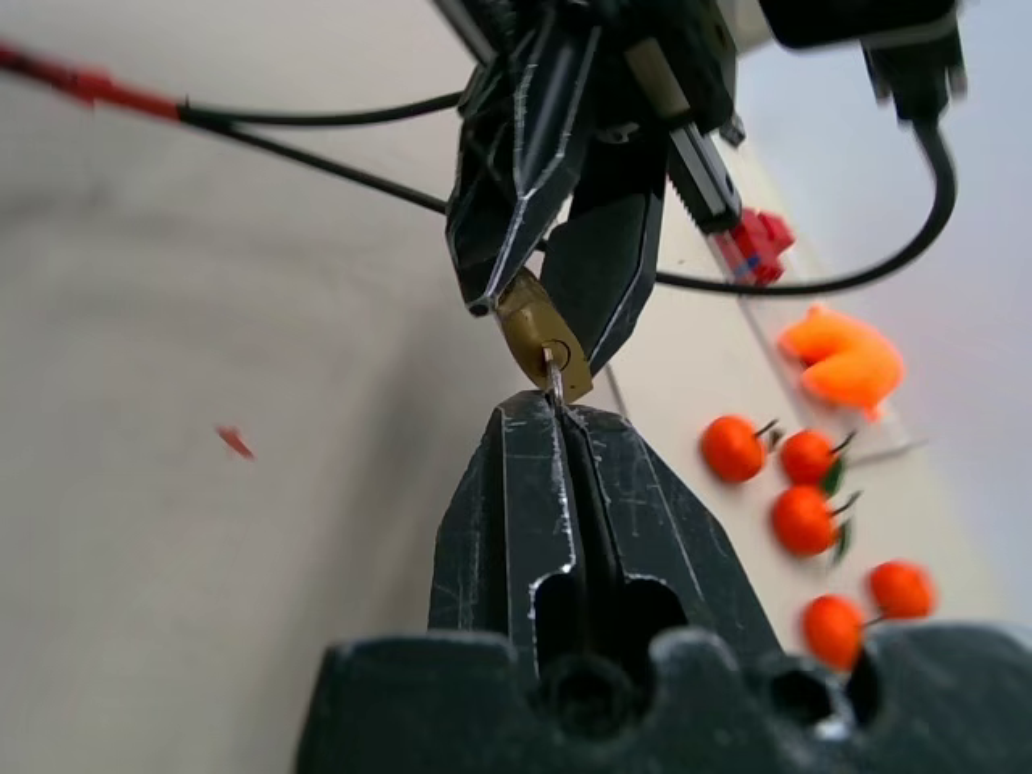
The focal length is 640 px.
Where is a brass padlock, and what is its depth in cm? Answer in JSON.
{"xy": [536, 329], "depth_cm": 11.2}
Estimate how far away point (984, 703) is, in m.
0.043
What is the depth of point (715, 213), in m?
0.167
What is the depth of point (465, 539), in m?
0.068
